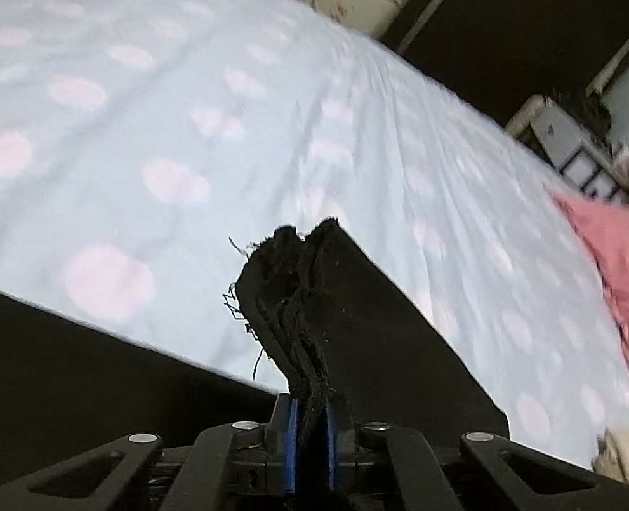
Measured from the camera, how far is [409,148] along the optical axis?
0.81 metres

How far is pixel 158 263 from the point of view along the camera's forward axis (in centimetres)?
37.2

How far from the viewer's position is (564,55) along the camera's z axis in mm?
1822

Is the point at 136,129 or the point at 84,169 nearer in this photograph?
the point at 84,169

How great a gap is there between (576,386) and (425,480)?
66.3cm

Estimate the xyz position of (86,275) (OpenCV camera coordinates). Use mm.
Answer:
(-169, 13, 329)

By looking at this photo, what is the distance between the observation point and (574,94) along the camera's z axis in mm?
1870

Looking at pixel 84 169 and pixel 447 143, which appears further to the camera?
pixel 447 143

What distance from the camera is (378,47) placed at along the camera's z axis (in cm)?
122.3

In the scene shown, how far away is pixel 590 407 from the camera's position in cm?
59.5

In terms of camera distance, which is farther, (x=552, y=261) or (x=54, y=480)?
(x=552, y=261)

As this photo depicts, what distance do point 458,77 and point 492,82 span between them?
0.16m

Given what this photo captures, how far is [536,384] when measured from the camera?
551 millimetres

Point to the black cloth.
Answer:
[350,313]

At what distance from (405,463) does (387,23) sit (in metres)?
2.12

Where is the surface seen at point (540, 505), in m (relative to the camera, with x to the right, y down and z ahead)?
(0.036, 0.039, 0.063)

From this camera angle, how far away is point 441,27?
6.015 feet

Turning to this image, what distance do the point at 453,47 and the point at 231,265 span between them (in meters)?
1.84
